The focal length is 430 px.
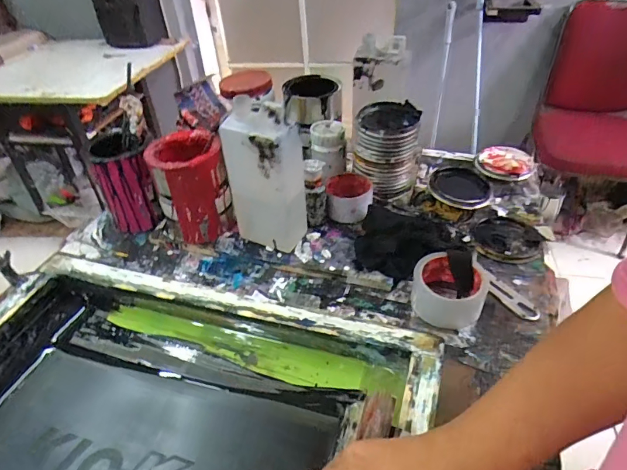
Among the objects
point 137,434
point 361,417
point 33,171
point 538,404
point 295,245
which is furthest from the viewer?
point 33,171

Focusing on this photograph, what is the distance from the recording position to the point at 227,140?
0.565 meters

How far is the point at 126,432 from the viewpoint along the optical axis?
46.7cm

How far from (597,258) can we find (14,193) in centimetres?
268.8

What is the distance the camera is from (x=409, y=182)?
0.739 meters

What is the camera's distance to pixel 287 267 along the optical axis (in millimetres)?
636

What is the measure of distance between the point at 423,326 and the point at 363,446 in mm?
250

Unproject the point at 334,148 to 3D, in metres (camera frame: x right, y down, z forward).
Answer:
(0.036, -0.148, 0.732)

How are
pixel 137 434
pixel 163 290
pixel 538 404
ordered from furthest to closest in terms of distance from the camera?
1. pixel 163 290
2. pixel 137 434
3. pixel 538 404

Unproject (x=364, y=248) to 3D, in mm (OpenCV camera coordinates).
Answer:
(75, 20, 632)

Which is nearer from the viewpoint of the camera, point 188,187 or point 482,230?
point 188,187

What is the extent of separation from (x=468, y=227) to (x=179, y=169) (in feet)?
1.494

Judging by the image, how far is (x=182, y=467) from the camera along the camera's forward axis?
43.3 cm

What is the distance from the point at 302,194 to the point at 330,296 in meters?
0.156

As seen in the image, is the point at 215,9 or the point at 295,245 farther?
the point at 215,9

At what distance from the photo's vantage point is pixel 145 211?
718 mm

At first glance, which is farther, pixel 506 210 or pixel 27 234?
pixel 27 234

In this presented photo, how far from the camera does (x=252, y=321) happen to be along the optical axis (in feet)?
1.751

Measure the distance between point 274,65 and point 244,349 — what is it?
1968 millimetres

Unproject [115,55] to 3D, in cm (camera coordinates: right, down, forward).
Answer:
(-82.1, -74.3, 176.7)

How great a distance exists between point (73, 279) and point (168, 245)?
14.4 centimetres

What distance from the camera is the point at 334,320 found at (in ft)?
1.673

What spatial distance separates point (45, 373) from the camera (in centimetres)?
52.4
